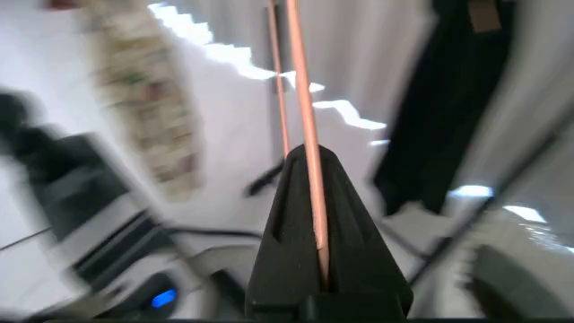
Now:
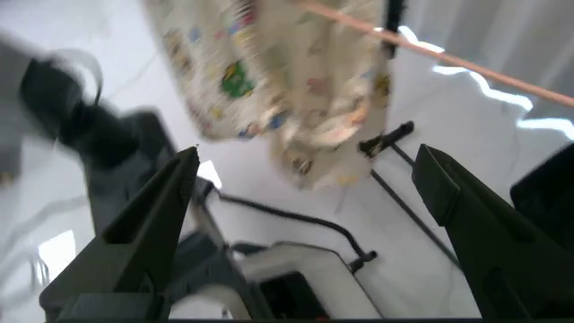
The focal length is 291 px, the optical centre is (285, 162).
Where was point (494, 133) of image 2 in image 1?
[360, 141]
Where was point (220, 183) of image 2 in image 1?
hidden
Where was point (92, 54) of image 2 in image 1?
out of view
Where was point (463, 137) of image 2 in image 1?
[340, 147]
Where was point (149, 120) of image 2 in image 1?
[80, 143]
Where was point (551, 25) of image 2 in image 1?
[377, 64]
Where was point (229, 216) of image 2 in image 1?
hidden
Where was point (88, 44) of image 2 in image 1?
out of view
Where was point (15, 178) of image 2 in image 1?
out of view
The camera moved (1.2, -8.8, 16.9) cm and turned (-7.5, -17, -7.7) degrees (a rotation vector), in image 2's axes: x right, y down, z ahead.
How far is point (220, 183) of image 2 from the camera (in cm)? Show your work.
Match in image 1: hidden, so can't triangulate
Estimated depth ≈ 119.8 cm
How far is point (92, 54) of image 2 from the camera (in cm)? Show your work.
Match in image 1: out of view, so can't triangulate
Estimated depth ≈ 174.7 cm
